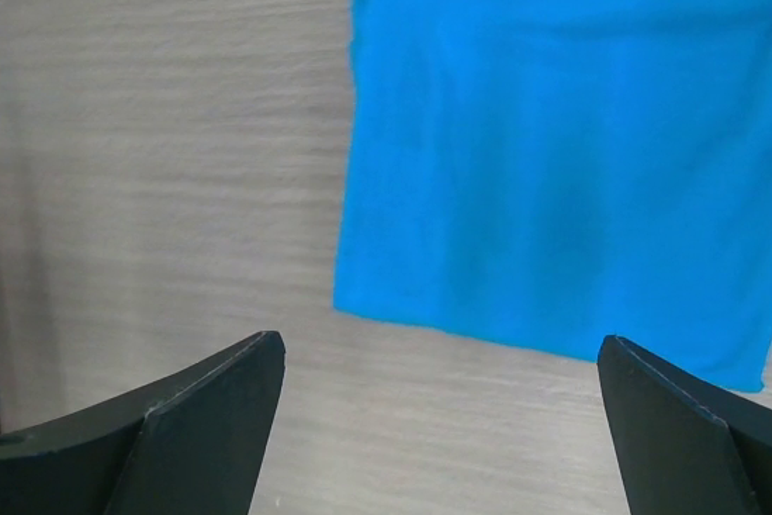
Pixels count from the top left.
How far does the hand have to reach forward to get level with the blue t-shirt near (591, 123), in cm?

14.2cm

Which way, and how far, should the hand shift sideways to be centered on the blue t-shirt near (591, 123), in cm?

Right 7.0cm

